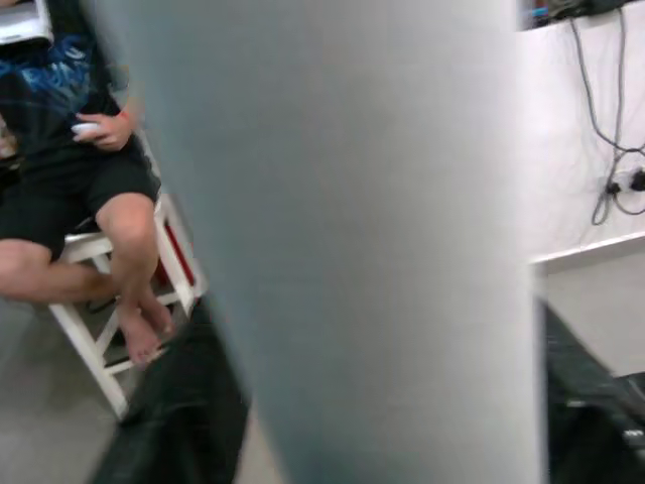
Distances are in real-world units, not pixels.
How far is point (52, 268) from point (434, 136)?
3.595ft

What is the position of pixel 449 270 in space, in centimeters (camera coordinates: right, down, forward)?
(1.7, 0.5, 5.4)

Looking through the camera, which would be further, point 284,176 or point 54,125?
point 54,125

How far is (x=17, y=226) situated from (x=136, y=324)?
342 millimetres

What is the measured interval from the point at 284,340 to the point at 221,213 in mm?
21

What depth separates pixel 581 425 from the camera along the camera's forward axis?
60 mm

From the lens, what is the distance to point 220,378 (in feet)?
0.222

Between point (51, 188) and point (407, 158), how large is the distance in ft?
3.661

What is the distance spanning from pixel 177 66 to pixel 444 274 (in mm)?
44

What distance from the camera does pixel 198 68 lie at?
5.1 cm

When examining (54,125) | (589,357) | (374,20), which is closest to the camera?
(374,20)

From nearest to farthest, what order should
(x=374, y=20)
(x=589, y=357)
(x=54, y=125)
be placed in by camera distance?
(x=374, y=20)
(x=589, y=357)
(x=54, y=125)

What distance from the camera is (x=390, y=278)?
0.175ft

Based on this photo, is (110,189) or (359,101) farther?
(110,189)

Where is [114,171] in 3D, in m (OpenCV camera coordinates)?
(-0.494, -0.153, 0.970)

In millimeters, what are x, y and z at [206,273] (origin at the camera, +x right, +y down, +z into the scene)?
(-18, 6, 64)

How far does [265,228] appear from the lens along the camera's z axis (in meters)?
0.053

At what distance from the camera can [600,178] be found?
114.7 cm

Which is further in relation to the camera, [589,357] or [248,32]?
[589,357]

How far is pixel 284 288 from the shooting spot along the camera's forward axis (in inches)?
2.21

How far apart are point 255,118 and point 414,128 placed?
0.020m

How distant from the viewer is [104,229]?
3.086 ft

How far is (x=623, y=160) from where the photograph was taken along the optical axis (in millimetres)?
1118
